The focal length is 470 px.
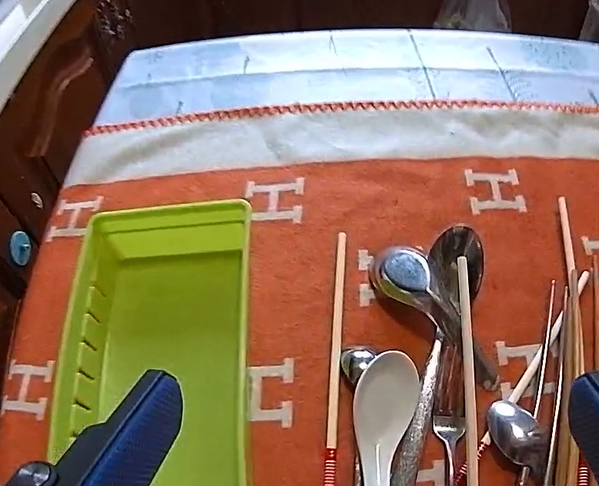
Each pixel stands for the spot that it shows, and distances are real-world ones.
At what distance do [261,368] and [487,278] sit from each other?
0.16 meters

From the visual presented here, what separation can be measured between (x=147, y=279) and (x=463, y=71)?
0.37 metres

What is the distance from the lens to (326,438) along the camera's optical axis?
0.853ft

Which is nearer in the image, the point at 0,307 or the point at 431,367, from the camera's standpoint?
the point at 431,367

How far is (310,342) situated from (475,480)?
0.13 m

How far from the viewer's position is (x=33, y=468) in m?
0.07

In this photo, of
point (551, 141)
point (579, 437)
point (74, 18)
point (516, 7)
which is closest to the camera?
point (579, 437)

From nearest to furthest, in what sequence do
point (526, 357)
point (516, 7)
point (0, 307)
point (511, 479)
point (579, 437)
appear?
point (579, 437) → point (511, 479) → point (526, 357) → point (0, 307) → point (516, 7)

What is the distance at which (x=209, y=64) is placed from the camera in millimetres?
492

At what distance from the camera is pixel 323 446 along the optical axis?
25.8 cm

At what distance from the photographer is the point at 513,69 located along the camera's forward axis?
450 millimetres

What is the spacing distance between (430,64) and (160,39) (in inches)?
26.98

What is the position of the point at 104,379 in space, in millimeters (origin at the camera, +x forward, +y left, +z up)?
(290, 133, -90)

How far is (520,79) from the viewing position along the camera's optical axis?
1.437ft

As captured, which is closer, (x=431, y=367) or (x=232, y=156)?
(x=431, y=367)

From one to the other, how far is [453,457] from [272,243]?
0.19 metres

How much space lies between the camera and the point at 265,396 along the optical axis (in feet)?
0.92

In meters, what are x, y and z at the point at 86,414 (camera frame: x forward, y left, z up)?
(0.262, 0.136, -0.105)

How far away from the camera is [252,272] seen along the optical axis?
330 mm

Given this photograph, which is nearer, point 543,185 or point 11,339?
point 543,185

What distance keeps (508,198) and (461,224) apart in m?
0.07

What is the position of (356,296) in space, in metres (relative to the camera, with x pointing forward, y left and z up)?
(0.312, -0.038, -0.036)

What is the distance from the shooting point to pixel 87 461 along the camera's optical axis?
0.255 feet
